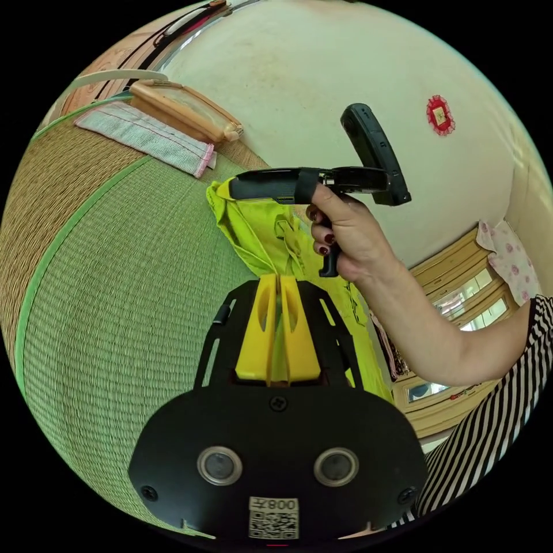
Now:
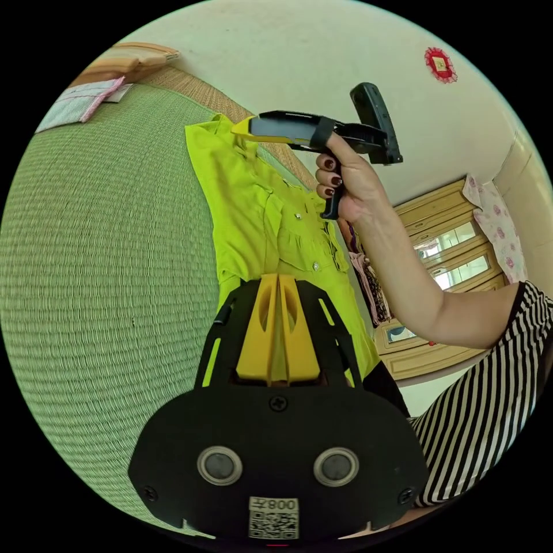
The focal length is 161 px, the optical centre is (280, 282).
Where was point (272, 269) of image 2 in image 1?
hidden
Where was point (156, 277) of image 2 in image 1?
hidden
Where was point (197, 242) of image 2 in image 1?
hidden
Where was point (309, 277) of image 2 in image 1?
hidden
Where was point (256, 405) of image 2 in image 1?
on the gripper
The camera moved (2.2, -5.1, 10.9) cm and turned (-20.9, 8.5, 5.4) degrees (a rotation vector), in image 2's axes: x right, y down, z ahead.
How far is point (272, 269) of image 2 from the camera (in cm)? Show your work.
Match in image 1: hidden, so can't triangulate
Depth by eye ≈ 22.0 cm
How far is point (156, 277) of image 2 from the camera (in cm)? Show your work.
Match in image 1: hidden, so can't triangulate
Depth by eye ≈ 11.2 cm
